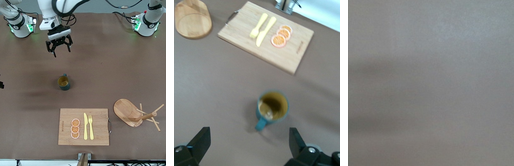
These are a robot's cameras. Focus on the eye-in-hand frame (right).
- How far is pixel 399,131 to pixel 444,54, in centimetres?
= 16.0
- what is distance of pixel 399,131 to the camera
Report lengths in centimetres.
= 44.5
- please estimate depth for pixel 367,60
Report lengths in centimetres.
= 42.4
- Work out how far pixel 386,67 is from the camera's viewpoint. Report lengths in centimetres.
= 42.8
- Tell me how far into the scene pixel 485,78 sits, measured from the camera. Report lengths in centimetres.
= 44.0
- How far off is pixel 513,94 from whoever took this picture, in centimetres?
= 44.6
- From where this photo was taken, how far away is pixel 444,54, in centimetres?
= 43.0
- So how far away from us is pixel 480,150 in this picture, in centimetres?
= 45.8
